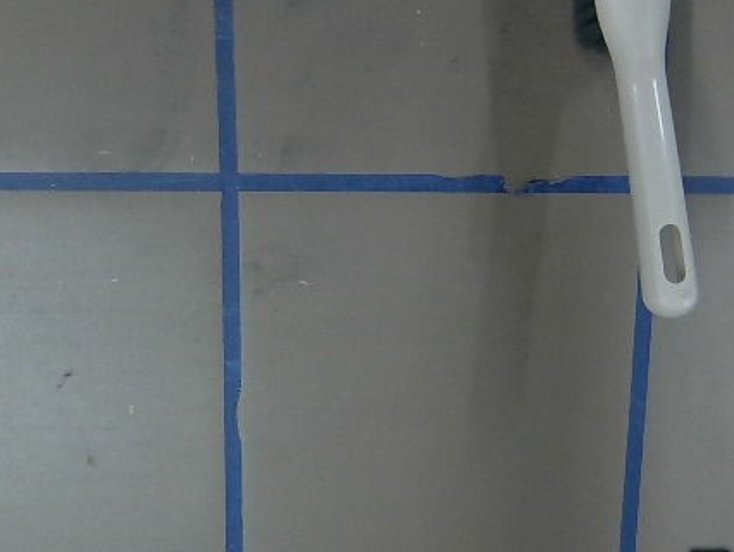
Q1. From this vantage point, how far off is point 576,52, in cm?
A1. 44 cm.

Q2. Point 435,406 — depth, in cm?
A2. 47 cm.

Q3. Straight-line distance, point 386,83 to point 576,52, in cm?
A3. 11 cm.

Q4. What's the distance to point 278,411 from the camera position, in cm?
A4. 46 cm.

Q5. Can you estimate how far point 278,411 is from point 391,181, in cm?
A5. 15 cm.

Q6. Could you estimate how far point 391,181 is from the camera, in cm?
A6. 45 cm.

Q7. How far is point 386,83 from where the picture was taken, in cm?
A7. 44 cm.

